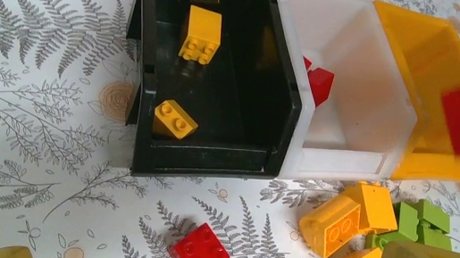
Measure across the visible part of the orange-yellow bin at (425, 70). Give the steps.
Physical span ≈ 18.1 cm
Edges: (424, 15), (441, 179)
Span in the image = √((441 − 424)² + (179 − 15)²) = 165 px
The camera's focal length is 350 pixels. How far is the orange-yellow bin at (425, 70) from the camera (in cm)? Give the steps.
Depth = focal length × physical span / span in the image = 350 × 18.1 / 165 = 38.4 cm
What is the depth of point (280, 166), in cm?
28.0
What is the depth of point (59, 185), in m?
0.25
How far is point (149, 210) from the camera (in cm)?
26.9
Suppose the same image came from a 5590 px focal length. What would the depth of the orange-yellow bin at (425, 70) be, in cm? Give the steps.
Depth = focal length × physical span / span in the image = 5590 × 18.1 / 165 = 613.2 cm
